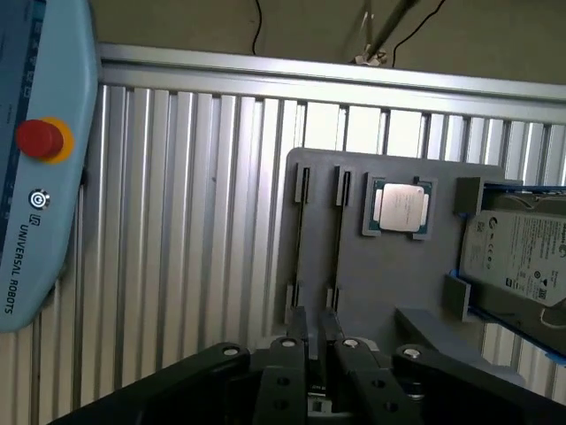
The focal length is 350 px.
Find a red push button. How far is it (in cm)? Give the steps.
Location: (38, 137)
Endpoints: (39, 119), (39, 158)
Span in the image = 158 - 119 = 39 px
True span ≈ 2.9 cm
Depth = focal length * true span / span in the image = 350 * 2.9 / 39 = 26.0 cm
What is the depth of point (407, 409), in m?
0.072
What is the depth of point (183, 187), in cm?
32.9
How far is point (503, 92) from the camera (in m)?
0.332
